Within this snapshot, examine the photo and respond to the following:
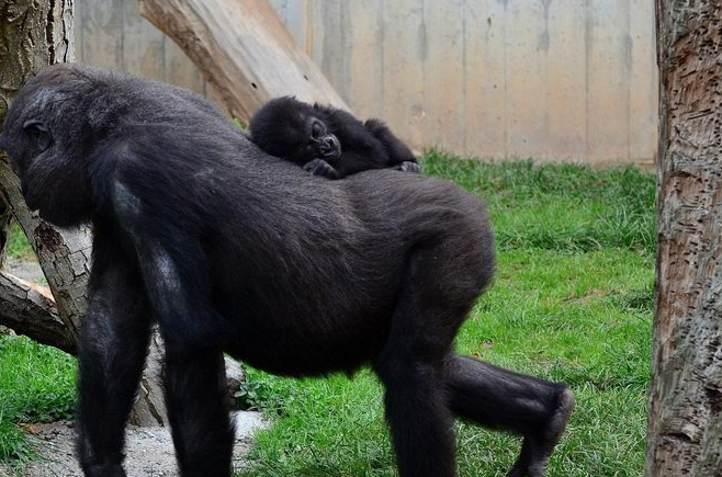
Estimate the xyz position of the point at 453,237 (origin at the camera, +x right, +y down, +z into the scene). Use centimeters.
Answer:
(31, 0, 850)

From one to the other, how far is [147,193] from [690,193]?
1.94 metres

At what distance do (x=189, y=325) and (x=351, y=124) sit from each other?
1679 mm

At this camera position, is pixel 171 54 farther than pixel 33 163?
Yes

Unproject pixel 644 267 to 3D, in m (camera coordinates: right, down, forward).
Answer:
(1.85, 0.19, 16.63)

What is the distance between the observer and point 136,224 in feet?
26.8

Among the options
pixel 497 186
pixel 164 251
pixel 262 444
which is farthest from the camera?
pixel 497 186

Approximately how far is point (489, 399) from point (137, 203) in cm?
204

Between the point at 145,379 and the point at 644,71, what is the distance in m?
11.7

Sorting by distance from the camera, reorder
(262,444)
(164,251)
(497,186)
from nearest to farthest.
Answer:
(164,251) < (262,444) < (497,186)

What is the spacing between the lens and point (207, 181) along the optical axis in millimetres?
8374

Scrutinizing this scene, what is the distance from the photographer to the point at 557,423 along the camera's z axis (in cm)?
962

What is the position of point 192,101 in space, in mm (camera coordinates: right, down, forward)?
(-615, -501, 9292)

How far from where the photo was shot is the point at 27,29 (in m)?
10.1

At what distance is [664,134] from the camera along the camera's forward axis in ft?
23.7

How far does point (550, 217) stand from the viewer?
18521 millimetres

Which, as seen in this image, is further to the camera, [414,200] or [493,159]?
[493,159]

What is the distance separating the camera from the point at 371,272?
8.53 m

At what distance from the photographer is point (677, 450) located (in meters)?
7.12

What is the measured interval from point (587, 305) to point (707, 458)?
26.7 ft

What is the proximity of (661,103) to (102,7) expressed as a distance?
52.8 ft

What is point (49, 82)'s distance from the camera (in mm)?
8951
